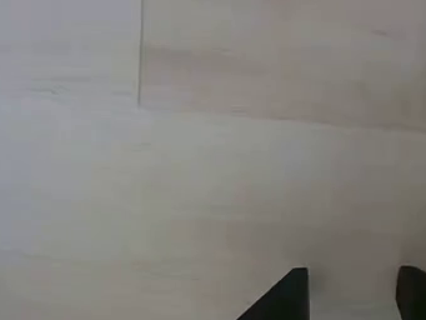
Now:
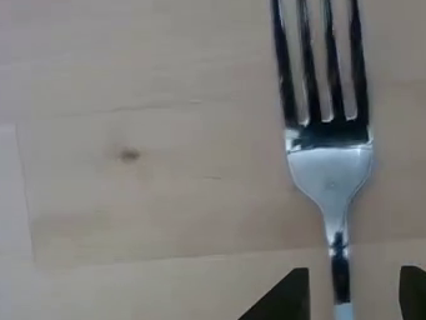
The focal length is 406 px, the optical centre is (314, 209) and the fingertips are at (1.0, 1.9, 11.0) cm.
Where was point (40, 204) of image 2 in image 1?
[159, 32]
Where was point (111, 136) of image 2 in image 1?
out of view
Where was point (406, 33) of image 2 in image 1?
out of view
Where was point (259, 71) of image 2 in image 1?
out of view
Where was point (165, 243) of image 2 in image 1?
[290, 103]
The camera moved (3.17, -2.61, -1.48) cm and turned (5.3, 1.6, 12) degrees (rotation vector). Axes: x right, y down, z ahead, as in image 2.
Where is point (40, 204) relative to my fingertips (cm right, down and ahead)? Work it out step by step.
In image 1: (159, 32)
Lens distortion: small
Without the rotation = (159, 32) rotated by (-5.3, -1.6, -12) degrees = (122, 109)
Disparity in y = 109 − 204 = -95 px
Pixels from centre = 109 − 209 = -100 px
Depth = (focal length × move down − pixels from centre × move ahead) ÷ disparity = (406 × (-2.61) − (-100) × (-1.48)) ÷ (-95) = (-1059.66 − 148) ÷ (-95) = -1207.66 ÷ (-95) = 12.7 cm
Right of the camera = (x − centre x) × depth ÷ focal length = (40 − 314) × 12.7 ÷ 406 = -8.6 cm
Down from the camera = (y − centre y) × depth ÷ focal length = (204 − 209) × 12.7 ÷ 406 = -0.2 cm
Offset = (right, down, depth) − fingertips = (-8.6, -0.2, 12.7) − (1.0, 1.9, 11.0) = (-9.6, -2.1, 1.7) cm
Between the fingers? no
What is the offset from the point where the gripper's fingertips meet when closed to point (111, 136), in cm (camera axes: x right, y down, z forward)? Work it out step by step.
In image 1: out of view, so can't triangulate
Estimated depth ≈ 12.1 cm
Right of the camera = (x − centre x) × depth ÷ focal length = (111 − 314) × 12.1 ÷ 406 = -6.0 cm
Down from the camera = (y − centre y) × depth ÷ focal length = (136 − 209) × 12.1 ÷ 406 = -2.2 cm
Offset = (right, down, depth) − fingertips = (-6.0, -2.2, 12.1) − (1.0, 1.9, 11.0) = (-7.0, -4.1, 1.1) cm
Between the fingers? no
